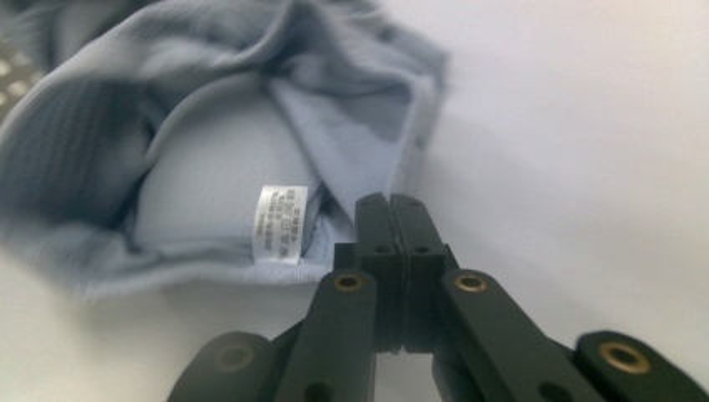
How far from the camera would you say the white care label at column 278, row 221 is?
About 14.3 cm from the camera.
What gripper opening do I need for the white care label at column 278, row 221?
Looks like 1.9 cm.
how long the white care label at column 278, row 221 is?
I'd say 3.2 cm.
